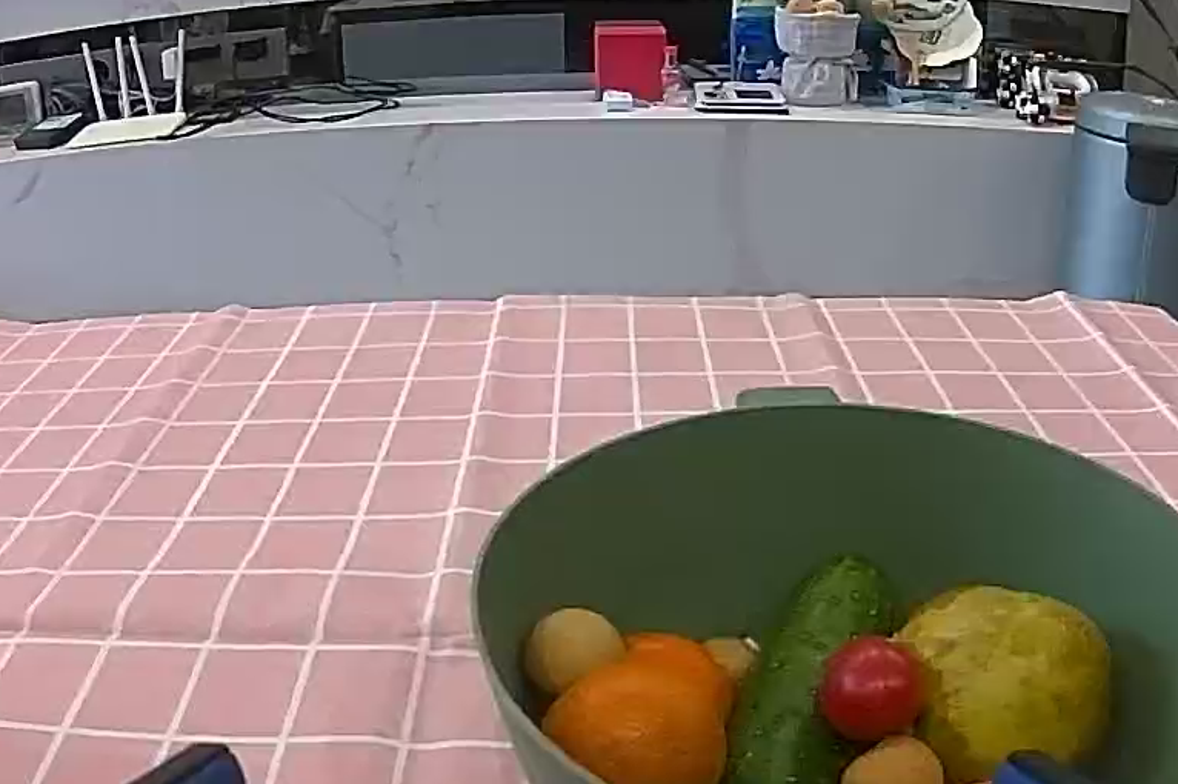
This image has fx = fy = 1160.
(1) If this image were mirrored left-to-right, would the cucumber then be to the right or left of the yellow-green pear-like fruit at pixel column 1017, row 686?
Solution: Right.
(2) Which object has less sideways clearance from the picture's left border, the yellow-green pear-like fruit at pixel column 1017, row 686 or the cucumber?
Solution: The cucumber.
